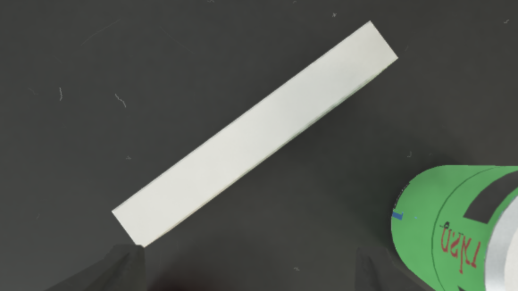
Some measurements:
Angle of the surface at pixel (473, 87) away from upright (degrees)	90°
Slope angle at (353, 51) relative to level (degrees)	0°
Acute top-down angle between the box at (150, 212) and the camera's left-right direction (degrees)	37°
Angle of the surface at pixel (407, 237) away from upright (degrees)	0°
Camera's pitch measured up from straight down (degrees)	3°
